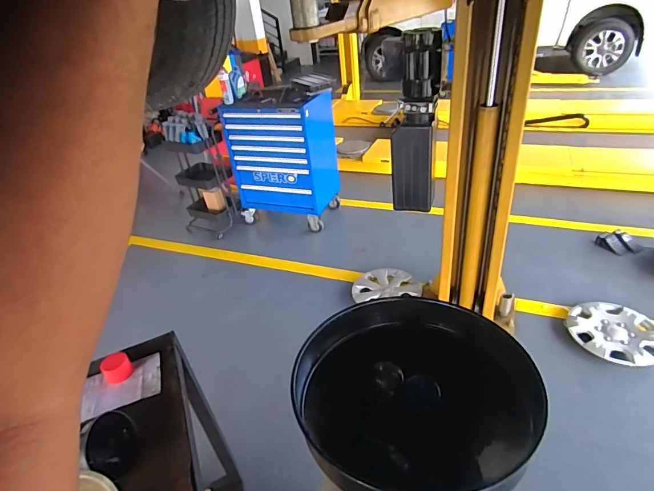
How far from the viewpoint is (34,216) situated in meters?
0.159

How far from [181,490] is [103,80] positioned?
848 mm

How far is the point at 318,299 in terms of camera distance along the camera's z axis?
2432 millimetres

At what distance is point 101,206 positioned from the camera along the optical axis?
0.180 meters

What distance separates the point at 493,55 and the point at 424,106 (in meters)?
0.309

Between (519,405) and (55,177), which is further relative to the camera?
(519,405)

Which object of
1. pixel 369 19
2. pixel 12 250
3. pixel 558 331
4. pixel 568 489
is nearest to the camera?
pixel 12 250

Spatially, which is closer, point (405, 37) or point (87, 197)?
point (87, 197)

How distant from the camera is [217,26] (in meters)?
1.091

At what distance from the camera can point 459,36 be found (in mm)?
1496

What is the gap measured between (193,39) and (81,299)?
1.088 meters

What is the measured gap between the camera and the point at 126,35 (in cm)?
17.5

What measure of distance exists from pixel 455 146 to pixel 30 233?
5.657 ft

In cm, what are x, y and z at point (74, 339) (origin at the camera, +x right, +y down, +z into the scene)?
(-11.9, 4.4, 18.7)

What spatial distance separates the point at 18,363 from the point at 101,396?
99.6cm

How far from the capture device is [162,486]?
80.5 cm

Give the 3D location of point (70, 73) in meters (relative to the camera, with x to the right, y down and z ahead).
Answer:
(-0.104, -0.070, 0.161)

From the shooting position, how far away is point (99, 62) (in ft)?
0.547

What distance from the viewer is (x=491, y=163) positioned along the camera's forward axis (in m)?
1.712

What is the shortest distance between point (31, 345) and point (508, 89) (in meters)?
1.823

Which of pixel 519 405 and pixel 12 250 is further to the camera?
pixel 519 405

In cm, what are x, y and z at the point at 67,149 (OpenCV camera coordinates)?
(-10.7, -4.0, 16.4)

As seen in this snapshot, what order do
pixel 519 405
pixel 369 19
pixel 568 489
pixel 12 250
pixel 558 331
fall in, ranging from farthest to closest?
pixel 558 331 → pixel 568 489 → pixel 369 19 → pixel 519 405 → pixel 12 250
